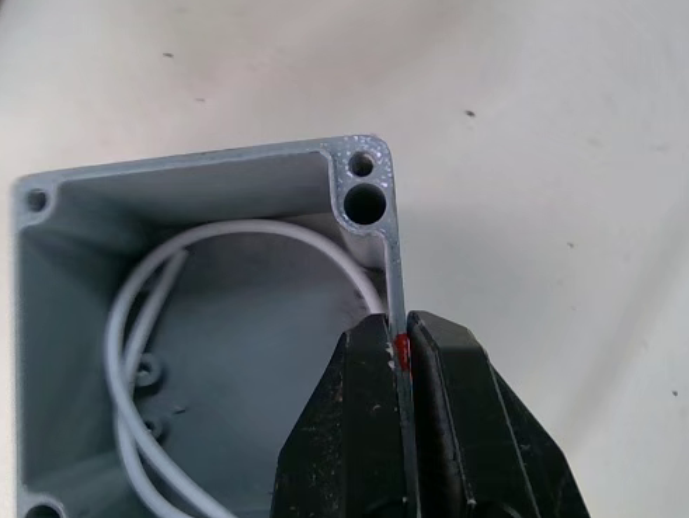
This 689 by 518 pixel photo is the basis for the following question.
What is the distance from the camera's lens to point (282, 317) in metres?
0.126

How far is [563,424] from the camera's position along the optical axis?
12.9 centimetres

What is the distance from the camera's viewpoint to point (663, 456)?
127 millimetres

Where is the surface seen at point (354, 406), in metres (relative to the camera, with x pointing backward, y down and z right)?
(-0.069, 0.019, 0.001)

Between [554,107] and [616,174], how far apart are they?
2.3cm

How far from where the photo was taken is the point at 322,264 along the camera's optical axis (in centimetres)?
12.7

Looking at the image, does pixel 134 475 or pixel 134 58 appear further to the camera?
pixel 134 58

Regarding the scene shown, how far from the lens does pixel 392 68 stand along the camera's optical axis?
14.7 centimetres

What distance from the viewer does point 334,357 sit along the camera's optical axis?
0.082 metres

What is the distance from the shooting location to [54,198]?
0.325 feet

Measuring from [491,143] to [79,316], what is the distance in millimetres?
105

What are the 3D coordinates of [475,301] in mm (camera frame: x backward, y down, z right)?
(-135, 10, 32)

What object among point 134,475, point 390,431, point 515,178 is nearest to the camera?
point 390,431

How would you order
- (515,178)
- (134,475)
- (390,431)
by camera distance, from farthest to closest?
1. (515,178)
2. (134,475)
3. (390,431)

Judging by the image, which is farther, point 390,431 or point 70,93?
point 70,93

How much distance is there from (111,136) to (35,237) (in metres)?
0.056

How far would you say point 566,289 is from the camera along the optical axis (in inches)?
5.29

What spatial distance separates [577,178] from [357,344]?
86 millimetres

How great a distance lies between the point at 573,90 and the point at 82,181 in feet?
0.387

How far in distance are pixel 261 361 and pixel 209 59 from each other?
8.3 cm

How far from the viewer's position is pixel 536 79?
144 mm

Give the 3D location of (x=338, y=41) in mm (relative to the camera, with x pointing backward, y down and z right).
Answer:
(-149, -57, -1)

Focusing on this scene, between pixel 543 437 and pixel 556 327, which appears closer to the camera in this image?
pixel 543 437
